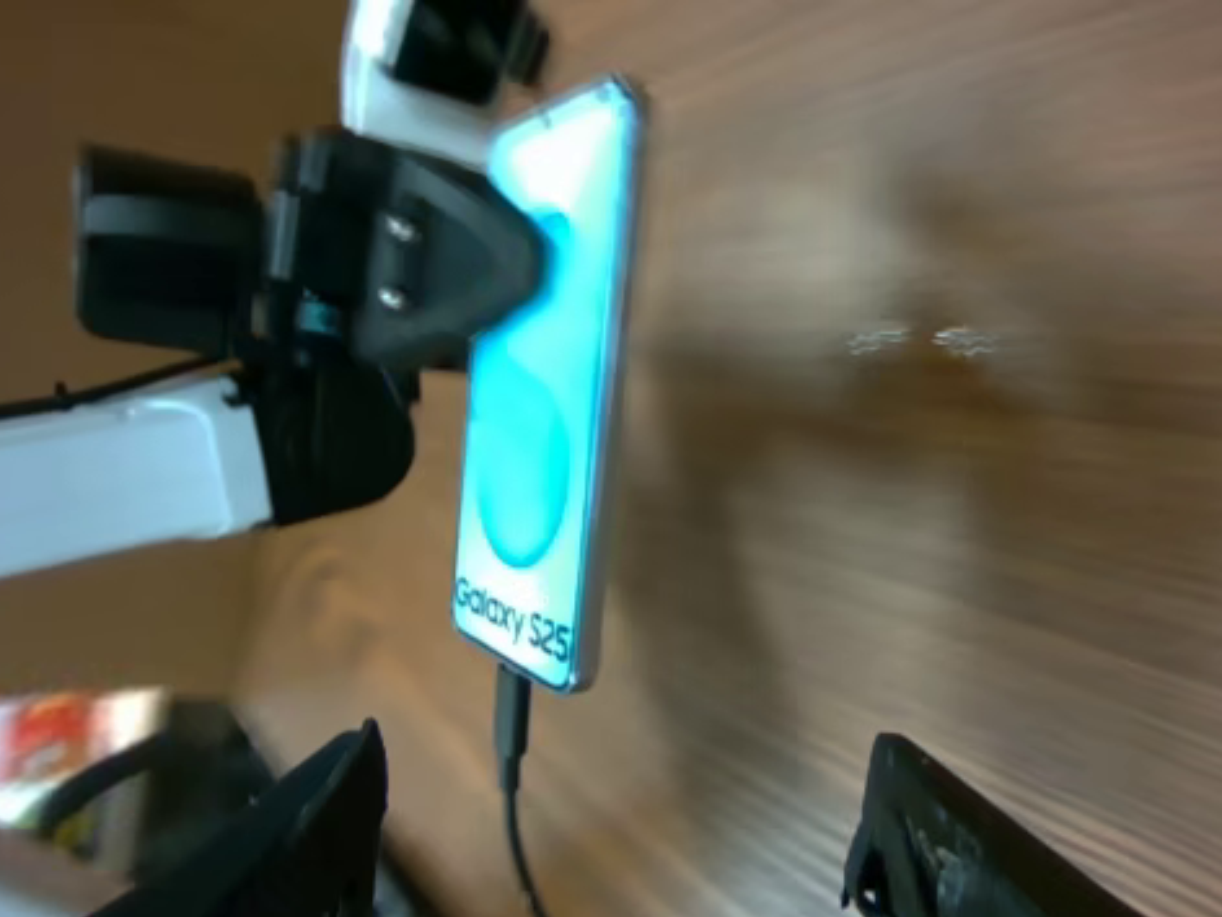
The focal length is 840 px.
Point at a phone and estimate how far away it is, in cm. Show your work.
Pixel: (565, 159)
Opposite edges: (520, 668), (570, 93)
Size in the image = sqrt((570 - 520)^2 + (668 - 93)^2) = 577 px
True size: about 14.2 cm
Depth = focal length * true size / size in the image = 840 * 14.2 / 577 = 20.7 cm
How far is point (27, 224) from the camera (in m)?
0.73
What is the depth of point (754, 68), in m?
0.39
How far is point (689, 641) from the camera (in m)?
0.38
